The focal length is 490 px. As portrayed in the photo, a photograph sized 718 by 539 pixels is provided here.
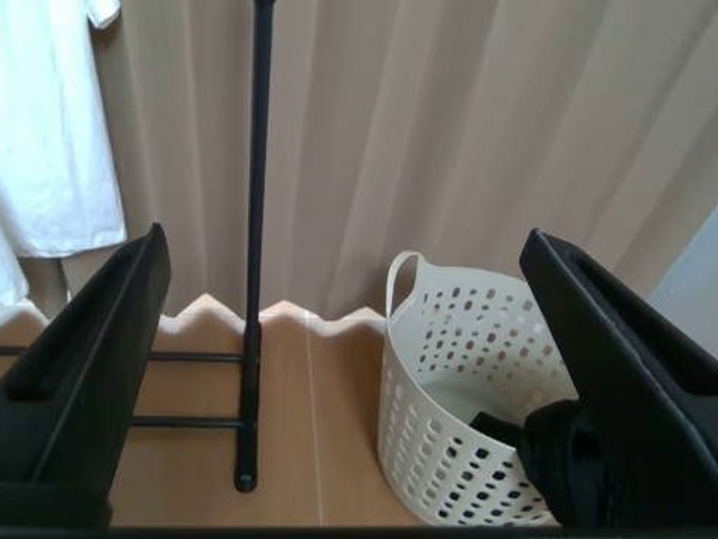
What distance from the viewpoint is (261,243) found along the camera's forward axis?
0.753 metres

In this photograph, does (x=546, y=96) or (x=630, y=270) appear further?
(x=630, y=270)

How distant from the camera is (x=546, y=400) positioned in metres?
0.977

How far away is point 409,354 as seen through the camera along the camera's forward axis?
38.14 inches

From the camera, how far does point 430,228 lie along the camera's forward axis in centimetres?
104.0

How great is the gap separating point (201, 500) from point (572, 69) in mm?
980

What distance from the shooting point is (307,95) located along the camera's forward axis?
89.2 cm

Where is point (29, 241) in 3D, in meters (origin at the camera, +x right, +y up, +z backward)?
(-0.549, 0.047, -0.765)

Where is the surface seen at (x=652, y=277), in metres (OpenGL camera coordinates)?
(0.688, -0.019, -1.210)

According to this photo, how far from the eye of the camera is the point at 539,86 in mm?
884

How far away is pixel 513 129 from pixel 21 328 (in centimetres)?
111.5

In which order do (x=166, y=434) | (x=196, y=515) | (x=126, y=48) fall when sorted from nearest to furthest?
(x=126, y=48), (x=196, y=515), (x=166, y=434)

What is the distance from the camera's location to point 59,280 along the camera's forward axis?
3.240ft

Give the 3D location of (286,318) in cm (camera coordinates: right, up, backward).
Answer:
(-17.9, -11.9, -120.6)

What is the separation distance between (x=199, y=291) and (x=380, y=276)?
42.9cm

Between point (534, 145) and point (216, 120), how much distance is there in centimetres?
60.1

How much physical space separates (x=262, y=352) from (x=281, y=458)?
266 millimetres

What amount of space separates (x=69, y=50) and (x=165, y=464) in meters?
0.700

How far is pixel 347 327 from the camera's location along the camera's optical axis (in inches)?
47.72

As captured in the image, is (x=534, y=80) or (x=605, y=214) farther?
(x=605, y=214)

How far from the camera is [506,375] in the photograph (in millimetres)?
1026

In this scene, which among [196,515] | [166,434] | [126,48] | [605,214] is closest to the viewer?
[126,48]

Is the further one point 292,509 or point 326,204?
point 326,204
